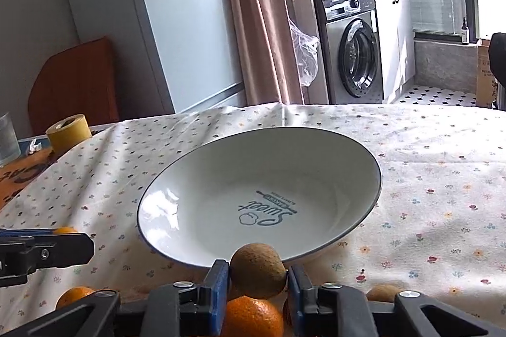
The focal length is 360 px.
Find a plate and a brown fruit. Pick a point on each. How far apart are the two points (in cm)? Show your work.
Plate: pixel (292, 189), depth: about 33.3 cm
Brown fruit: pixel (257, 270), depth: about 13.2 cm
Gap in the image plane: about 4.0 cm
Depth gap = 33.3 - 13.2 = 20.1 cm
Distance = sqrt(gap in the image plane^2 + depth gap^2) = sqrt(4.0^2 + 20.1^2) = 20.5 cm
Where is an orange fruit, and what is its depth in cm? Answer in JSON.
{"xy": [251, 331], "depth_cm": 18.1}
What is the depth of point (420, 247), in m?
0.246
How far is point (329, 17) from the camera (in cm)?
153.3
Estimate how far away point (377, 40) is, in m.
1.931
